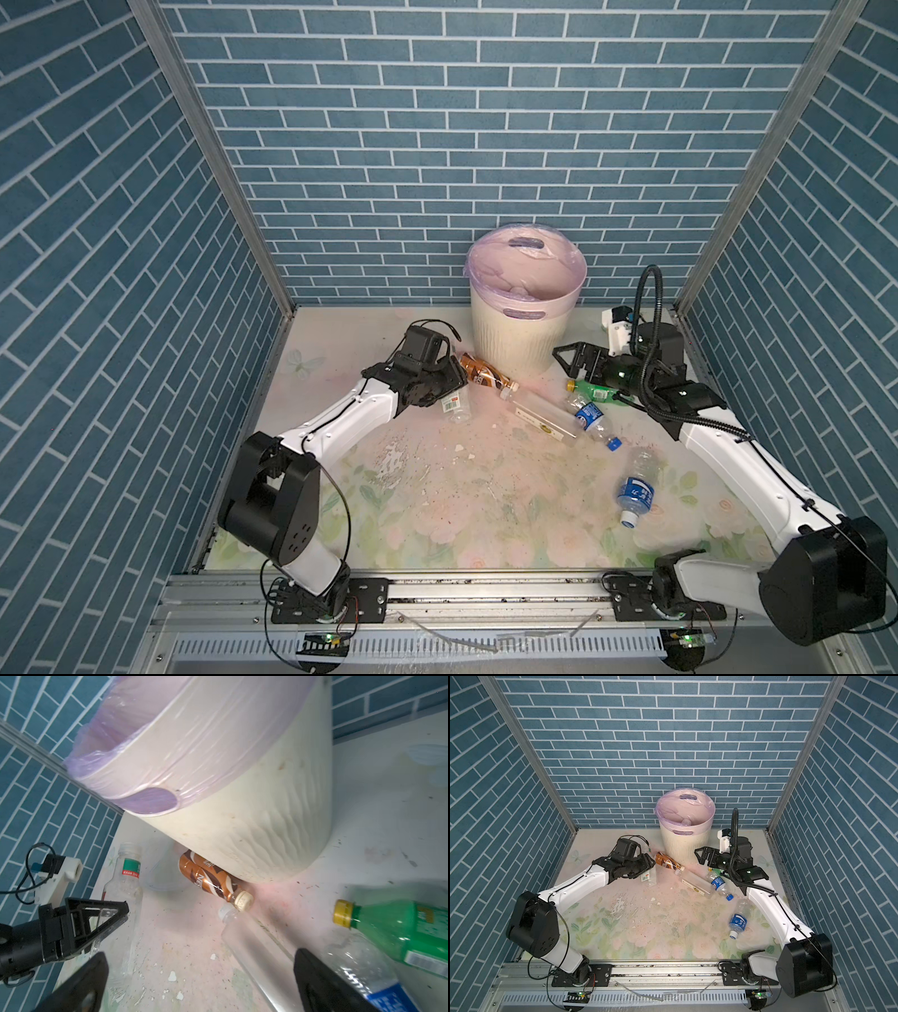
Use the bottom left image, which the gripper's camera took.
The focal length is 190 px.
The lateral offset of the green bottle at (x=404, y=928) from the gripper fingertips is 20.5 centimetres to the right.
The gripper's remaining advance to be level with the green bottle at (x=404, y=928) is 7.1 centimetres.
